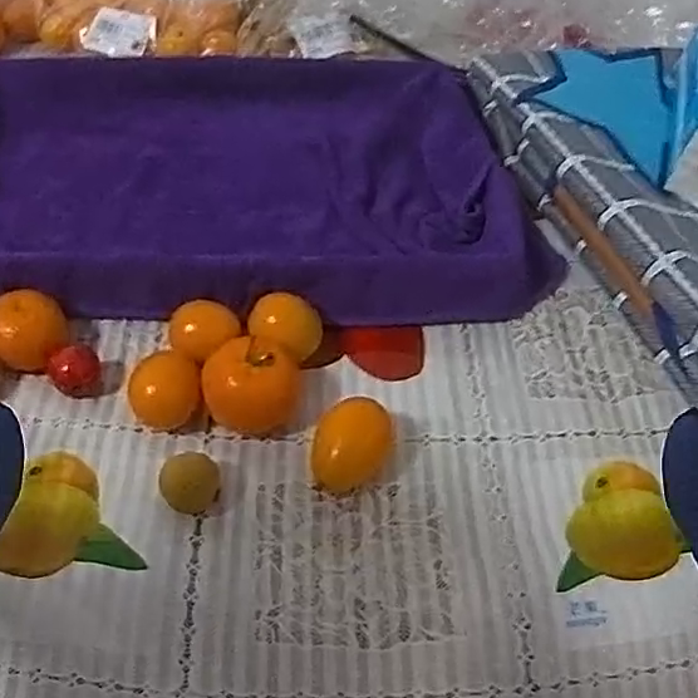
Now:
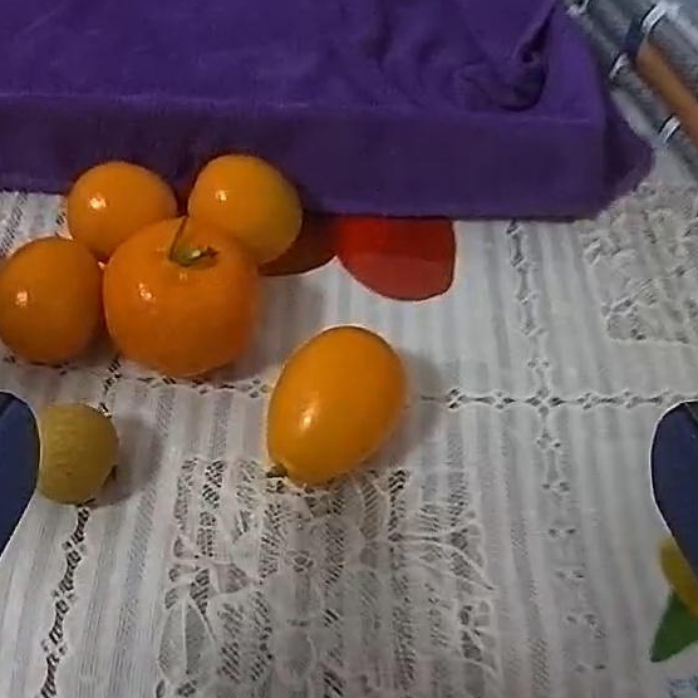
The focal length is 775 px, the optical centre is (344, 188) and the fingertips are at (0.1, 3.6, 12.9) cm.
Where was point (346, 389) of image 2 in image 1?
[357, 435]
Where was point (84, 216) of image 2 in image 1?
[182, 336]
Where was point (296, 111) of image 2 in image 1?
[316, 261]
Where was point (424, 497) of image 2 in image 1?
[410, 499]
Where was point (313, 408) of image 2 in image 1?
[337, 447]
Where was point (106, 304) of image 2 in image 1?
[205, 391]
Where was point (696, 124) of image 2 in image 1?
[596, 244]
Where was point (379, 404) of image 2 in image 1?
[378, 444]
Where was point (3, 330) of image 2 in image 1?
[137, 412]
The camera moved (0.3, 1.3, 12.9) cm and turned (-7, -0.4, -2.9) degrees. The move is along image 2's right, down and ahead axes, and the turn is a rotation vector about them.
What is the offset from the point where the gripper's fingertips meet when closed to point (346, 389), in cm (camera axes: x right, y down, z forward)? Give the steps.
Match in image 1: (357, 435)
Lens distortion: too large to triangulate
Estimated depth ≈ 18.0 cm
Right of the camera = (x − centre x) × depth ÷ focal length = (346 − 344) × 18.0 ÷ 775 = 0.0 cm
Down from the camera = (y − centre y) × depth ÷ focal length = (389 − 188) × 18.0 ÷ 775 = 4.7 cm
From the fingertips = (right, down, depth) − fingertips = (0.0, 4.7, 18.0) − (0.1, 3.6, 12.9) = (-0.1, 1.1, 5.1) cm
Between the fingers? no
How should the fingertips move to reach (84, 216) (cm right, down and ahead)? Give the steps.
Match in image 1: (182, 336)
Lens distortion: small
Without the rotation = (182, 336) rotated by (7, 0.4, 2.9) degrees = (185, 231)
Parallax in x = 185 − 84 = 101 px
Pixels from centre = 185 − 344 = -159 px
Depth = (focal length × move right − pixels from centre × move ahead) ÷ parallax = (775 × 0.3 − (-159) × 12.9) ÷ 101 = (232.5 − (-2051.1)) ÷ 101 = 2283.6 ÷ 101 = 22.6 cm
Right of the camera ≈ -7.9 cm
Down from the camera ≈ 0.9 cm
From the fingertips = (right, down, depth) − fingertips = (-7.9, 0.9, 22.6) − (0.1, 3.6, 12.9) = (-8.0, -2.7, 9.7) cm
Between the fingers? no
